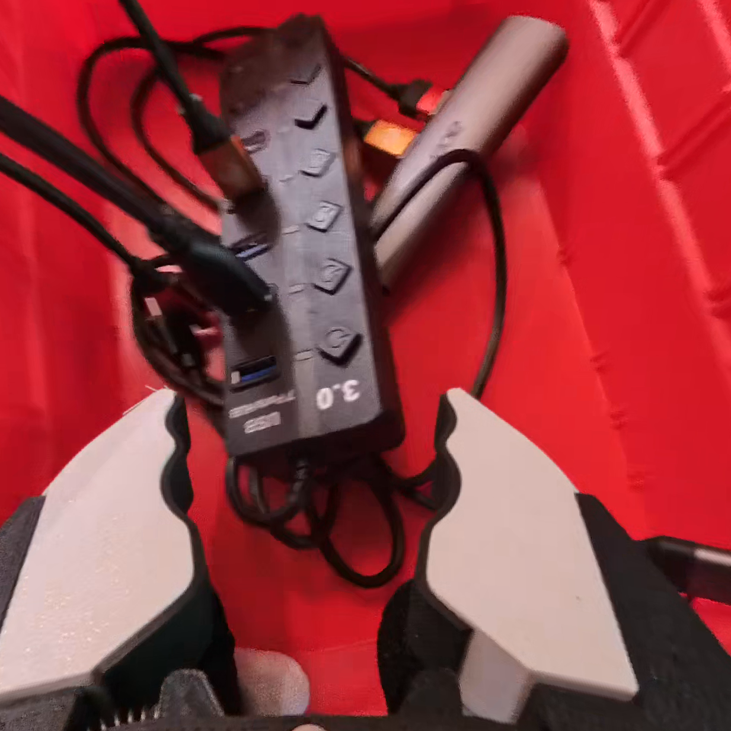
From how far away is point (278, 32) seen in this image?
187 millimetres

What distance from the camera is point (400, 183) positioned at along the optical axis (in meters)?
0.192

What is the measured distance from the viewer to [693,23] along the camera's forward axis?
16.1 cm

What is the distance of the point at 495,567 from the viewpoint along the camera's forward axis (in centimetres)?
7.4

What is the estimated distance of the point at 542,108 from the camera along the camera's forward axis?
224mm

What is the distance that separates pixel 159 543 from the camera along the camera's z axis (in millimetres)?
72

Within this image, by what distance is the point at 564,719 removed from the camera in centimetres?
5.4

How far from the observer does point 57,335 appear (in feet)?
0.466

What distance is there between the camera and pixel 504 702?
0.200ft
